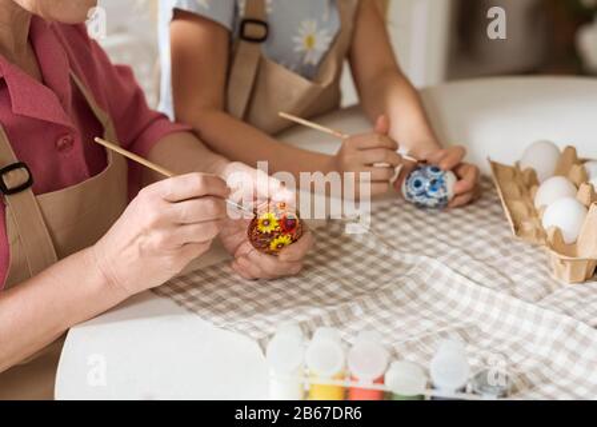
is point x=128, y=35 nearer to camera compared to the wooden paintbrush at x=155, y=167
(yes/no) No
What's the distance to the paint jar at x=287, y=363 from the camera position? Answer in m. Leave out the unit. 1.04
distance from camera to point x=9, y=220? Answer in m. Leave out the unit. 1.18
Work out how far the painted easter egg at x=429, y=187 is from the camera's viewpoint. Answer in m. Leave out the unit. 1.35
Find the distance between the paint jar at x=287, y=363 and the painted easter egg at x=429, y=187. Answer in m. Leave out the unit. 0.37
